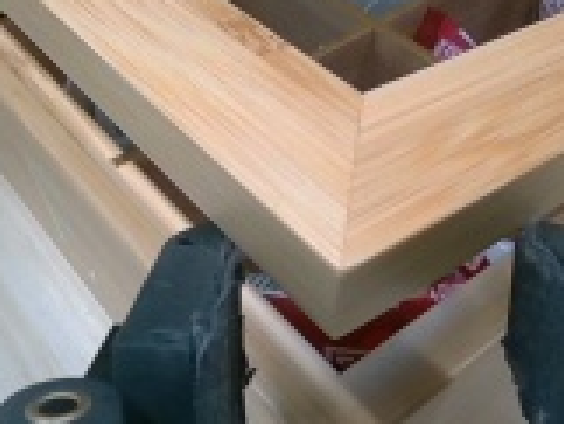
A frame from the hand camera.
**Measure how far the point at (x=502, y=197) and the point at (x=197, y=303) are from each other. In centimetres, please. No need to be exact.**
4cm.

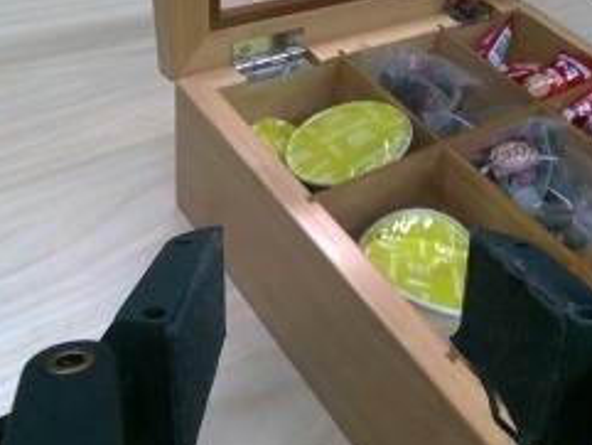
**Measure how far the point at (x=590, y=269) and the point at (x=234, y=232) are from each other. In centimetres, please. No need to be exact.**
14cm.

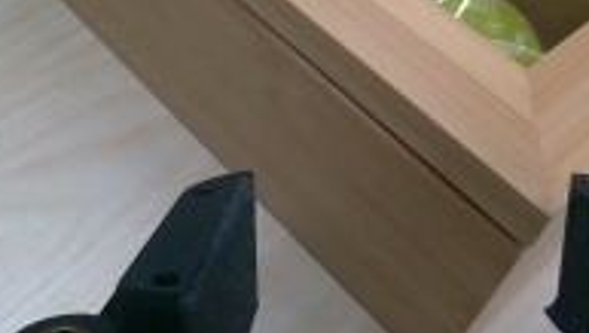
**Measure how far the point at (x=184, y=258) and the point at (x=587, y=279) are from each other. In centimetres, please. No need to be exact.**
6cm.

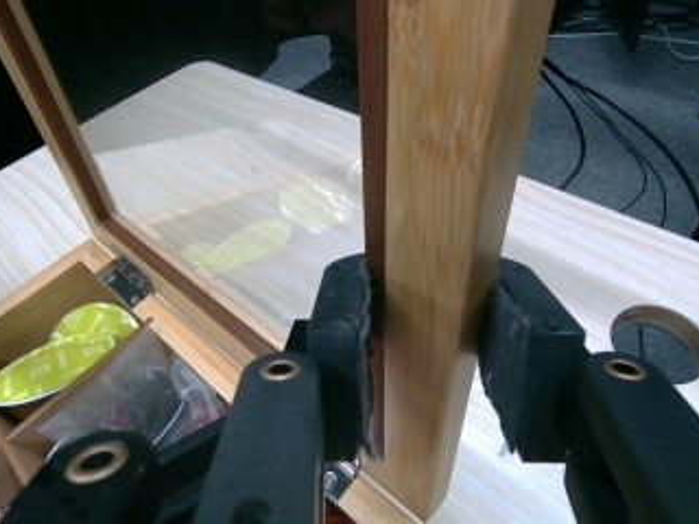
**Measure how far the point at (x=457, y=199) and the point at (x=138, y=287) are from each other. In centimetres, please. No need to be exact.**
21cm.

